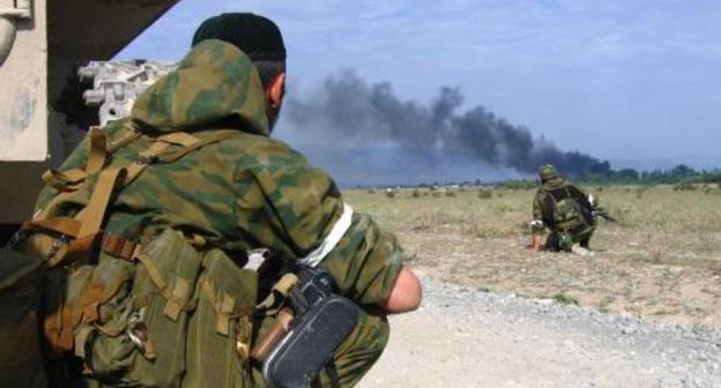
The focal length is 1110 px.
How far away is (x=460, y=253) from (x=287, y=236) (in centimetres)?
1734

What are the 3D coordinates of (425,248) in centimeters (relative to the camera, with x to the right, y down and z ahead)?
(123, 104, 2100)

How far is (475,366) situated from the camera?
7414 millimetres

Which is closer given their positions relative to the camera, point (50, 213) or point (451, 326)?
point (50, 213)

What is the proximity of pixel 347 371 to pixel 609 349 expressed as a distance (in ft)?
20.1

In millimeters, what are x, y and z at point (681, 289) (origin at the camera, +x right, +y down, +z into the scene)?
(4074, 1211, 14141)

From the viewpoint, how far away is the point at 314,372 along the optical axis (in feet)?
8.86

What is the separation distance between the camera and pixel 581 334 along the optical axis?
30.5 feet

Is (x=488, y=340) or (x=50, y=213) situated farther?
(x=488, y=340)

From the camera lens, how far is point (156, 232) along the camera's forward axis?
264 centimetres

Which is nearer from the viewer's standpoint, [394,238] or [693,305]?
[394,238]

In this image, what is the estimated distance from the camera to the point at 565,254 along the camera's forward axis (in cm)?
1891

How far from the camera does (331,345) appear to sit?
2723 millimetres

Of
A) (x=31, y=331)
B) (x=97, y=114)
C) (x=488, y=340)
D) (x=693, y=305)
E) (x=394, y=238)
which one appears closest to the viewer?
(x=31, y=331)

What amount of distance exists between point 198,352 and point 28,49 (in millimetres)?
1466

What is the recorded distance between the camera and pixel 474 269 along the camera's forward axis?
16734 mm

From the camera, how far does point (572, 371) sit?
294 inches

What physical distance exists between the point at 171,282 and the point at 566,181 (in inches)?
693

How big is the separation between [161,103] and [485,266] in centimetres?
1469

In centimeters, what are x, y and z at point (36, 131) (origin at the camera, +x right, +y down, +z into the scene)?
(-104, -20, 356)

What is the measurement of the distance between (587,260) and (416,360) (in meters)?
10.9

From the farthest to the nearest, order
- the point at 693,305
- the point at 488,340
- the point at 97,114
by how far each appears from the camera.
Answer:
1. the point at 693,305
2. the point at 488,340
3. the point at 97,114

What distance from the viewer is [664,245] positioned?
21.4 m
